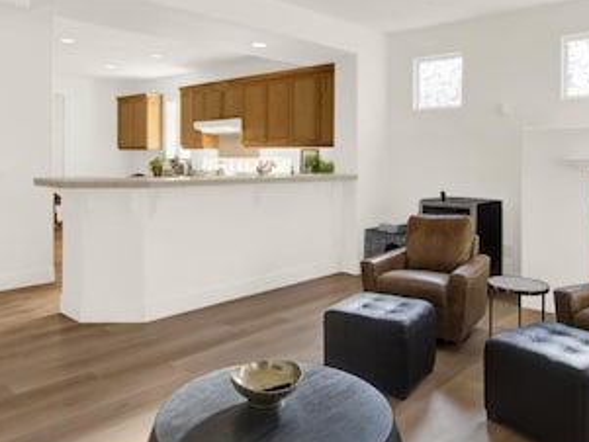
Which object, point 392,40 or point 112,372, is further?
point 392,40

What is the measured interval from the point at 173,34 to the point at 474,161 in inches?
128

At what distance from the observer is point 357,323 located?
3.25 metres

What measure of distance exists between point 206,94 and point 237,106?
2.68 ft

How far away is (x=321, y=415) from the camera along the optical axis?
1941 mm

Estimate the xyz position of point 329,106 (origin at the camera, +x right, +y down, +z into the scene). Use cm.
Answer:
(42, -138, 638)

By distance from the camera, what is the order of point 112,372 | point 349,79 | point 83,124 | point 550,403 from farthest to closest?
point 83,124 → point 349,79 → point 112,372 → point 550,403

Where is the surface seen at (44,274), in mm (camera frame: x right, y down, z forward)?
(-2498, 510, 5571)

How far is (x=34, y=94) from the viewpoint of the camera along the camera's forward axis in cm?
528

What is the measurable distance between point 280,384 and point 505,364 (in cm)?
131

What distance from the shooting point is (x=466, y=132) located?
5.66 m

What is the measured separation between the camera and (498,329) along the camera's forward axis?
4.26 m

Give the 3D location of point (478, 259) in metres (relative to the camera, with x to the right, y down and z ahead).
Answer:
(1.36, 0.26, 4.09)

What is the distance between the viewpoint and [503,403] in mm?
2748

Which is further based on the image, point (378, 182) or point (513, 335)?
point (378, 182)

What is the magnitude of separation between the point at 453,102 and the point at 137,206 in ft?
11.5

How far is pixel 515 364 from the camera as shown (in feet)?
8.79

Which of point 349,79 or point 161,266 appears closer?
point 161,266

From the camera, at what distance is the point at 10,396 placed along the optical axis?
3.11m

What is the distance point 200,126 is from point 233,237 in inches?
137

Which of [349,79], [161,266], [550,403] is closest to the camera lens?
[550,403]

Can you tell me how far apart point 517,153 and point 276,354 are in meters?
3.20

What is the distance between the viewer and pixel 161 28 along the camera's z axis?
15.0ft
